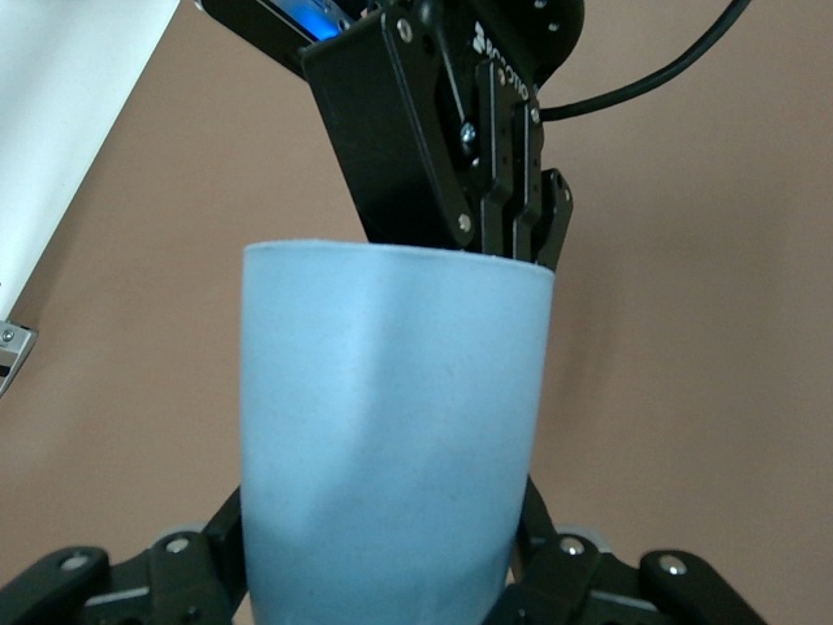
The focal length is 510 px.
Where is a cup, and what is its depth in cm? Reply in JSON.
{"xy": [392, 374], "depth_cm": 10.5}
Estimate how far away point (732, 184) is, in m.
0.478
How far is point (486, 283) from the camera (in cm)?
10.8
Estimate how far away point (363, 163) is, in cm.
13.1
